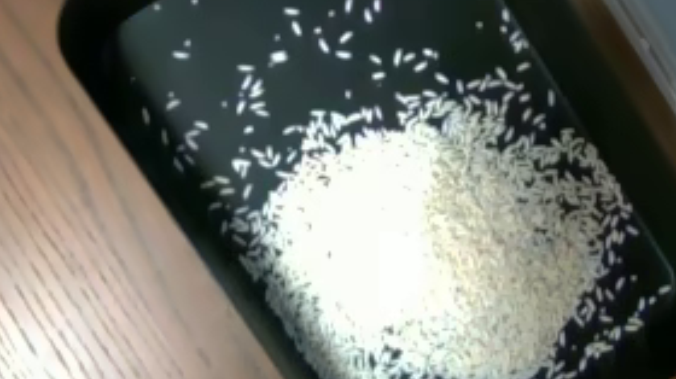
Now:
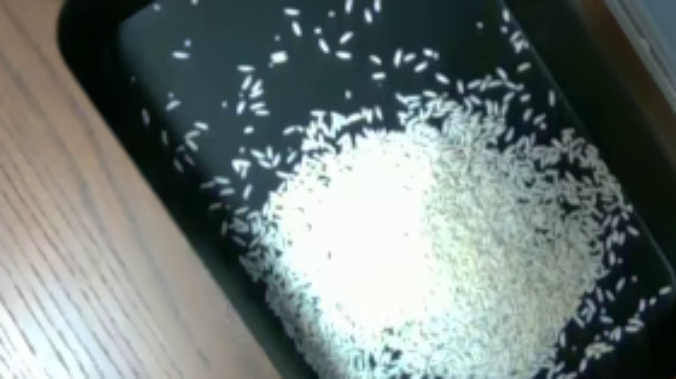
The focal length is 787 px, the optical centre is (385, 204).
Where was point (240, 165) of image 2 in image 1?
[240, 164]
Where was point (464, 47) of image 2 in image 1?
[464, 46]
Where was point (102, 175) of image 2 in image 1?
[102, 174]
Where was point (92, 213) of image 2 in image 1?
[92, 213]
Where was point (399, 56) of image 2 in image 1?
[399, 56]
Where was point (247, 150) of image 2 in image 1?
[247, 150]
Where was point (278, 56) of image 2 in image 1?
[278, 56]
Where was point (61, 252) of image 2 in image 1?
[61, 251]
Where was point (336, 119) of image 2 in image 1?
[336, 119]
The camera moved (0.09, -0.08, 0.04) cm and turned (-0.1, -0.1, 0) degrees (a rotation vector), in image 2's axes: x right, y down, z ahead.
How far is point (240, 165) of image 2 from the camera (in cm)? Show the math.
In image 1: (240, 164)
Lens distortion: small
With the camera's turn undone = (240, 164) rotated by (0.1, 0.1, 0) degrees = (241, 163)
Disparity in y = 163 - 165 = -2 px, too small to triangulate
Depth: about 34.3 cm
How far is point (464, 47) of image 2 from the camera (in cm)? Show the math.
In image 1: (464, 46)
Lens distortion: small
With the camera's turn undone = (464, 46) rotated by (0.1, 0.1, 0) degrees = (465, 45)
Disparity in y = 45 - 47 = -2 px, too small to triangulate
Depth: about 35.8 cm
